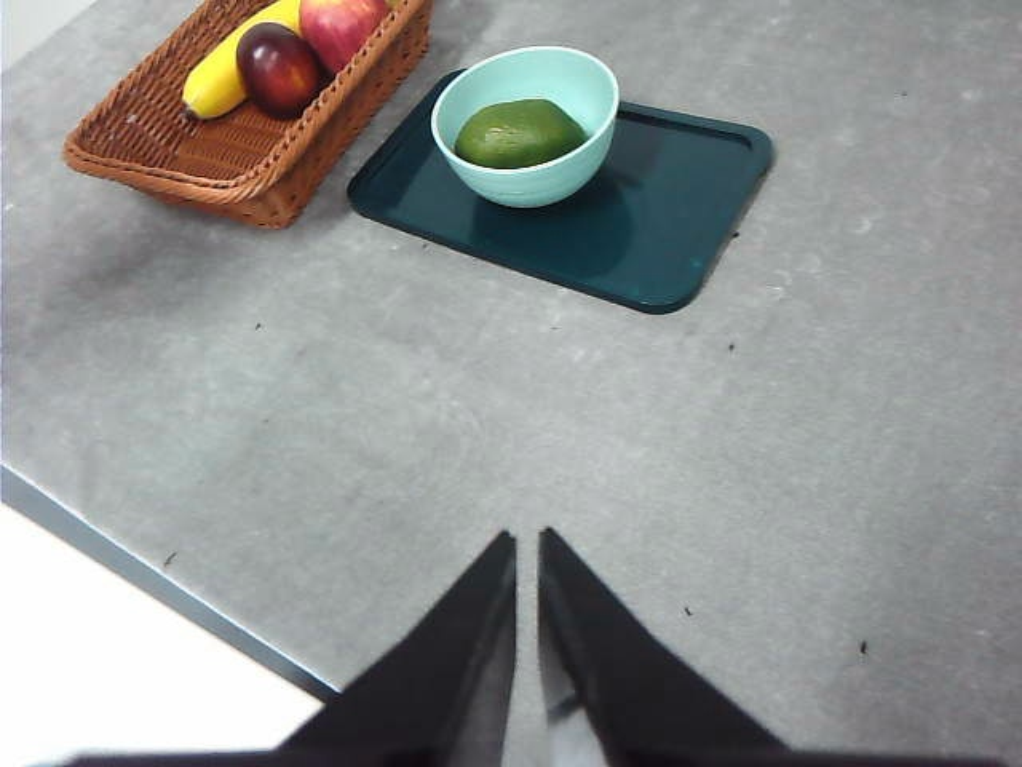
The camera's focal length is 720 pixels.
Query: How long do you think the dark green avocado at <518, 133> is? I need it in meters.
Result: close to 0.081 m
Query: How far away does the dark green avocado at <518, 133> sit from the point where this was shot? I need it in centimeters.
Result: It's about 45.6 cm away.
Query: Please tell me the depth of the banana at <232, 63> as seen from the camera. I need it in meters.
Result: Its depth is about 0.564 m.
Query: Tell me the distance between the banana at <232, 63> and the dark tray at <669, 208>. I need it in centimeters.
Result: My estimate is 36.3 cm.
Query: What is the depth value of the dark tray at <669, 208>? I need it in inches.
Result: I'd say 18.3 in.
